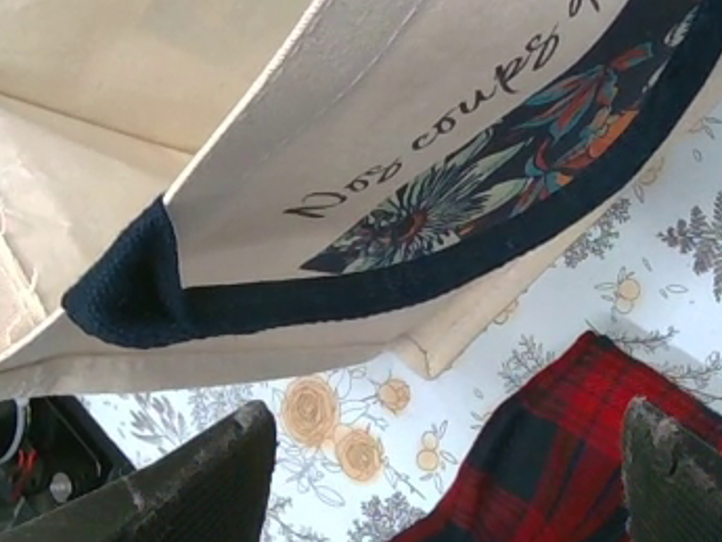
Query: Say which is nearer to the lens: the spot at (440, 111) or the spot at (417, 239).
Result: the spot at (440, 111)
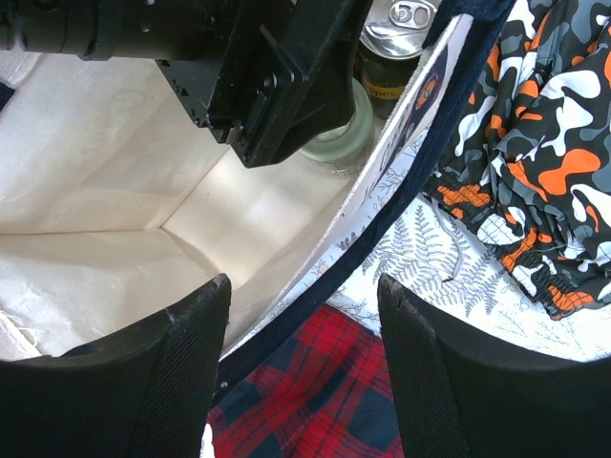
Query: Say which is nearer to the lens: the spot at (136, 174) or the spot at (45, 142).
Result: the spot at (45, 142)
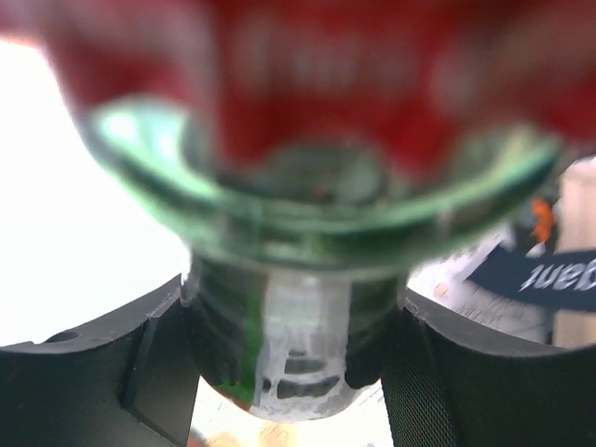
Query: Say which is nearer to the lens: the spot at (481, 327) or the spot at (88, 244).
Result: the spot at (481, 327)
